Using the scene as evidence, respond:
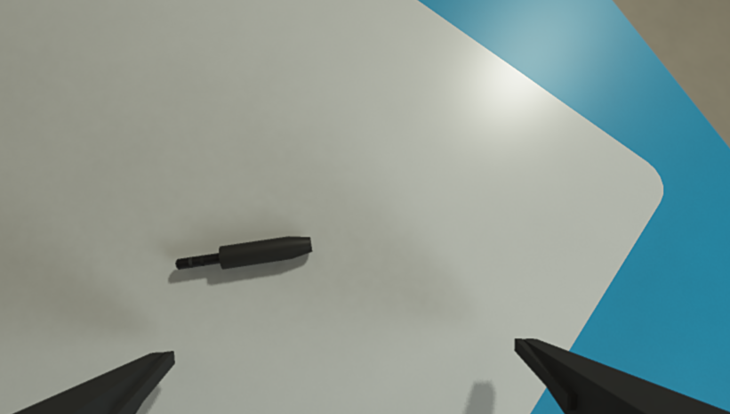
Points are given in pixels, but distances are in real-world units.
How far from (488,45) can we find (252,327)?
14.5cm

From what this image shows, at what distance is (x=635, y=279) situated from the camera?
14.9 cm

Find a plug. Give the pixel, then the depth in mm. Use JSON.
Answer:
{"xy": [251, 253], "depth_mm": 131}

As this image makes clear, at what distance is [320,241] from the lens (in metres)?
0.142

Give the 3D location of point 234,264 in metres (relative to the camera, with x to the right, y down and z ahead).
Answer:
(-0.041, 0.018, 0.131)

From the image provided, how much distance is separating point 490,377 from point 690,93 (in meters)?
1.367

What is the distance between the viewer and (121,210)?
140 millimetres

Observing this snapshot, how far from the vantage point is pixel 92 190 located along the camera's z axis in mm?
141

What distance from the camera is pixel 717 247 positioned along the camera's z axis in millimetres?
156

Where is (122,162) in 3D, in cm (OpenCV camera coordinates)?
(-8.5, -1.6, 14.5)

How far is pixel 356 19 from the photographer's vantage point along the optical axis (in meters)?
0.172

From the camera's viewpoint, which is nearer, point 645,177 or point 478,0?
point 645,177

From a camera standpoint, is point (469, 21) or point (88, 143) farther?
point (469, 21)

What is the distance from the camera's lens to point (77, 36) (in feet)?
0.524

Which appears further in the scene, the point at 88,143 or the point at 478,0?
the point at 478,0

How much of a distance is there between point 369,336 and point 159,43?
136 mm

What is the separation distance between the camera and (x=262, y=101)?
15.7cm

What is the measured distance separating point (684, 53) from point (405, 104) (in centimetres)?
140.8
